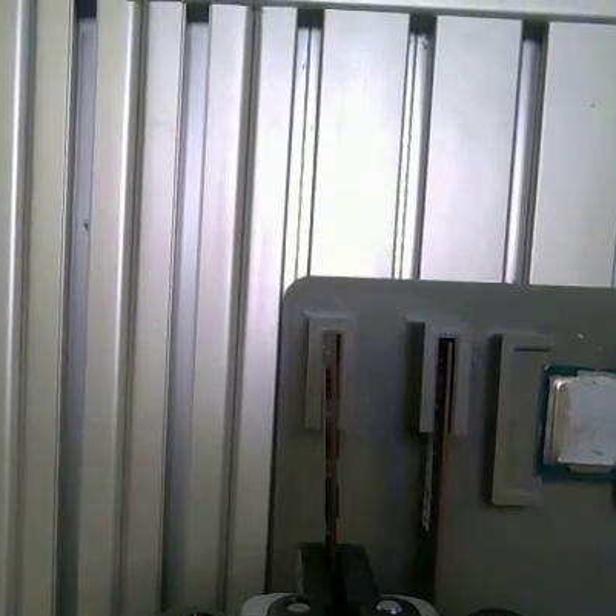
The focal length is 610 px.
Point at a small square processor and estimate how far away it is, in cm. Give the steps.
Location: (590, 429)
Edge pixels: (591, 476), (598, 370)
Size in the image = √((598 - 591)² + (476 - 370)²) = 106 px
Actual size ≈ 3.6 cm
Distance from the camera = focal length · actual size / size in the image = 610 · 3.6 / 106 = 20.7 cm
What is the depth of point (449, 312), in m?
0.208
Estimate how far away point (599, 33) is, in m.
0.211
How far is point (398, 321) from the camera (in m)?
0.210
